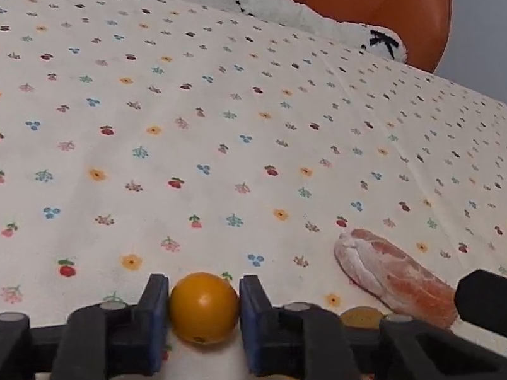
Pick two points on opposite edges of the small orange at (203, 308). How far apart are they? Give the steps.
Actual span ≈ 2.4 cm
Edges: (203, 272), (203, 344)
Apparent span = 344 - 272 = 72 px
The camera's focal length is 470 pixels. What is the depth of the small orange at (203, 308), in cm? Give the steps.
Depth = focal length × actual span / apparent span = 470 × 2.4 / 72 = 15.7 cm
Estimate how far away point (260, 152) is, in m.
0.26
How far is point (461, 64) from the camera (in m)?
1.32
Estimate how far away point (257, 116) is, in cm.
29.0
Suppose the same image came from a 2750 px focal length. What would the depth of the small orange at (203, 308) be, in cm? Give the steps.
Depth = focal length × actual span / apparent span = 2750 × 2.4 / 72 = 91.7 cm
